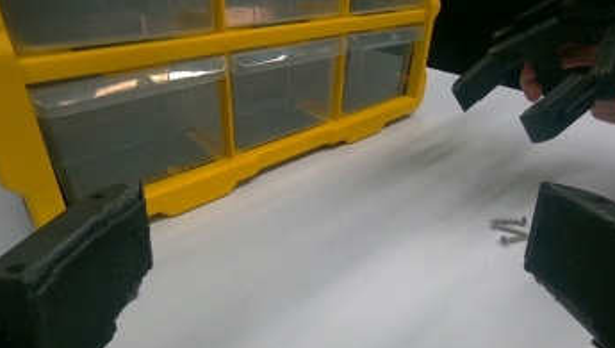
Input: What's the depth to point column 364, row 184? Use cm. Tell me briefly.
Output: Measured from the camera, point column 364, row 184 is 33.1 centimetres away.
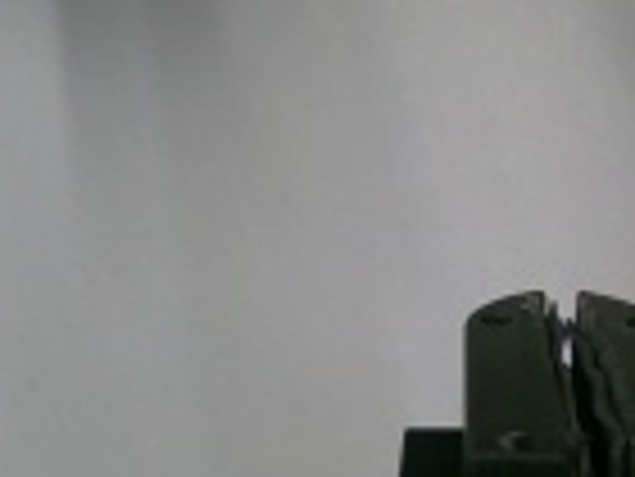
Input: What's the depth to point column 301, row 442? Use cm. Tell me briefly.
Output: Measured from the camera, point column 301, row 442 is 19.3 centimetres away.
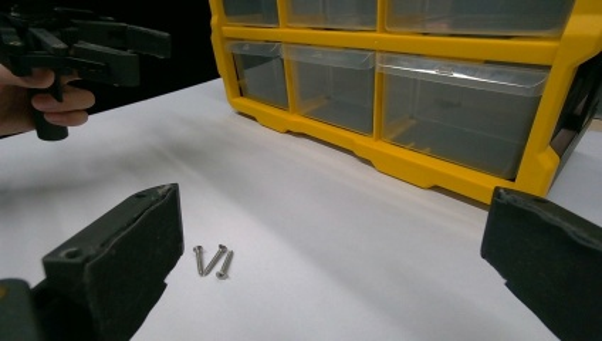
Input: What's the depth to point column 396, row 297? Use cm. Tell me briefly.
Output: Measured from the camera, point column 396, row 297 is 17.8 centimetres away.
